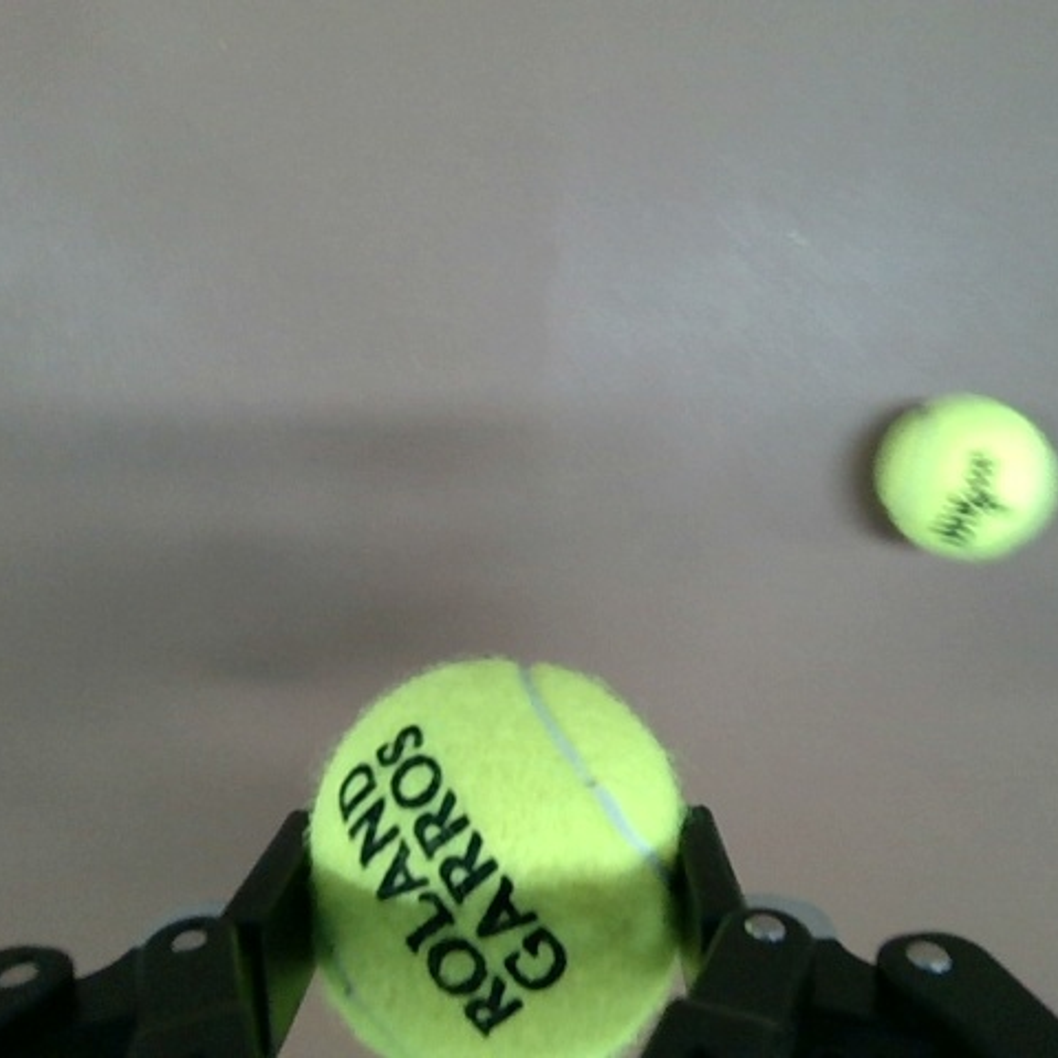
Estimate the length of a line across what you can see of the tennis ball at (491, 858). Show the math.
Real span ≈ 5.7 cm
Edge pixels: (311, 858), (675, 858)
Span in the image = 675 − 311 = 364 px
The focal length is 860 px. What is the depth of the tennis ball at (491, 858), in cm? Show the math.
Depth = focal length × real span ÷ span in the image = 860 × 5.7 ÷ 364 = 13.5 cm
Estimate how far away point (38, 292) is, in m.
0.402
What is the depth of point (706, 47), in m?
0.370
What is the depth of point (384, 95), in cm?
38.0
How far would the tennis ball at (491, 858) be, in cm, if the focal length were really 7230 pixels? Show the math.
Depth = focal length × real span ÷ span in the image = 7230 × 5.7 ÷ 364 = 113.2 cm
